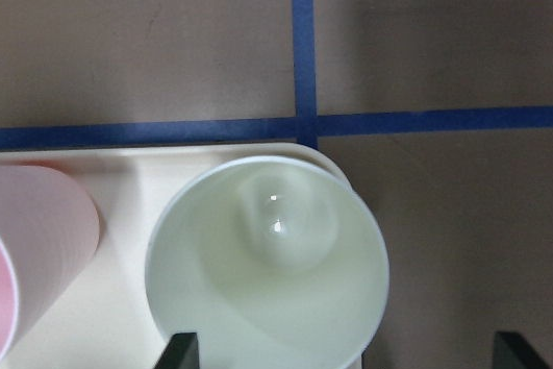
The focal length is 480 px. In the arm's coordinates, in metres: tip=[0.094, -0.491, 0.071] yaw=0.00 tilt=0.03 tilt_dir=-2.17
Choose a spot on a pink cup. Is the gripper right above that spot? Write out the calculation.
Pink cup: pixel (38, 226)
Where the gripper would land: (350, 341)
Offset right in the picture ≈ -0.110 m
Offset up in the picture ≈ 0.036 m
Picture right, in the arm's axes = (cos(yaw), sin(yaw)) = (cos(0.00), sin(0.00)) = (1.000, 0.000)
Picture up, in the arm's axes = (-sin(yaw), cos(yaw)) = (0.000, 1.000)
Move = offset right × picture right + offset up × picture up = -0.110 × (1.000, 0.000) + 0.036 × (0.000, 1.000) = (-0.110, 0.036) m
Target = tip + move = (0.094, -0.491) + (-0.110, 0.036) = (-0.016, -0.455) m
Distance to move = √((-0.110)² + 0.036²) = 0.116 m
Lined up (within 0.02 m)? 0.116 ≥ 0.02, so no
